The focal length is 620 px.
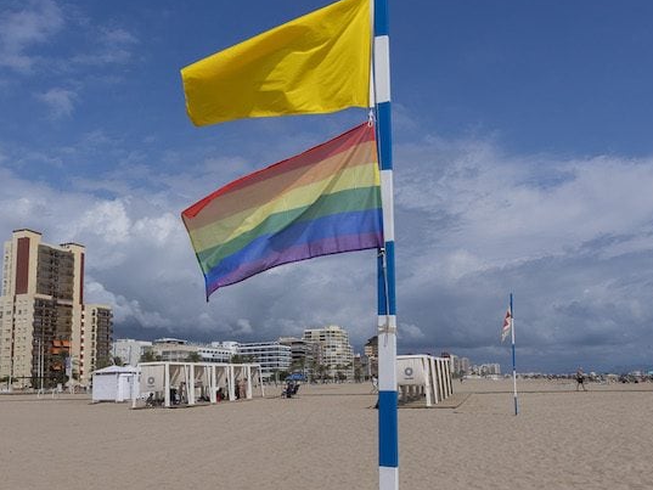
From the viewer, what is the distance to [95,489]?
1028 cm

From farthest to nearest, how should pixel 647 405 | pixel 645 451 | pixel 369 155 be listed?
pixel 647 405, pixel 645 451, pixel 369 155

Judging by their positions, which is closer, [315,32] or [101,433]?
[315,32]

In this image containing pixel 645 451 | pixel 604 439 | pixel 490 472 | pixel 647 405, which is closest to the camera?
pixel 490 472

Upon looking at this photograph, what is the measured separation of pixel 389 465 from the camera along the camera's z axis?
4470 millimetres

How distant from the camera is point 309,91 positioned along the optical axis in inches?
206

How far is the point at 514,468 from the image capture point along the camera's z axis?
36.2ft

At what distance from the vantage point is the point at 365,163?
5001 mm

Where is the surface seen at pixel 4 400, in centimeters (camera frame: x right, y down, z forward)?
(-3326, 1615, 6414)

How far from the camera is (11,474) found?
12.1 meters

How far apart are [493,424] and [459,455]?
759cm

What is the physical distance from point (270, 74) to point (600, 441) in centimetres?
1333

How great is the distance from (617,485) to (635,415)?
15.7m

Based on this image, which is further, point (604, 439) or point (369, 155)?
point (604, 439)

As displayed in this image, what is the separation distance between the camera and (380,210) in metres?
4.94

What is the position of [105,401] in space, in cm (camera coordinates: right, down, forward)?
(-1697, 1210, 4744)

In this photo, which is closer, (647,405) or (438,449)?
(438,449)

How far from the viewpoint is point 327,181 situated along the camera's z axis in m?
5.15

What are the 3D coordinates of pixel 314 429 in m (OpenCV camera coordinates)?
(-0.38, 6.07, 19.97)

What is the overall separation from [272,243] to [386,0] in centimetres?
219

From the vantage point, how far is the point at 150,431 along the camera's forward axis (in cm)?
2114

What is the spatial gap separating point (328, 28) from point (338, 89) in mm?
496

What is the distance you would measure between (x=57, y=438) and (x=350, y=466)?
38.9ft
